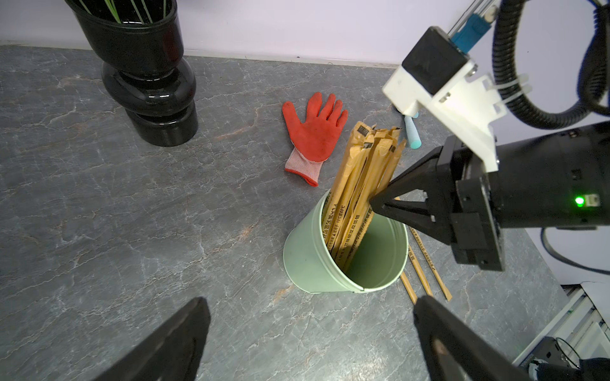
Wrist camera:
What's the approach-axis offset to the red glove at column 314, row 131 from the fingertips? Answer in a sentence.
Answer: Ignoring sideways offset, the red glove at column 314, row 131 is ahead of the fingertips along the tool axis by 0.383 m.
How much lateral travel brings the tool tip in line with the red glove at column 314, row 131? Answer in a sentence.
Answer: For the fingers to line up with the red glove at column 314, row 131, the hand should shift 0.014 m right.
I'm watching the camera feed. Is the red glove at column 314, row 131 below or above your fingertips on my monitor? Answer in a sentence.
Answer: In the frame, the red glove at column 314, row 131 is above the fingertips.
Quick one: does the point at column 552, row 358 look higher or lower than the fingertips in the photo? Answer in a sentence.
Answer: In the photo, the point at column 552, row 358 appears lower than the fingertips.
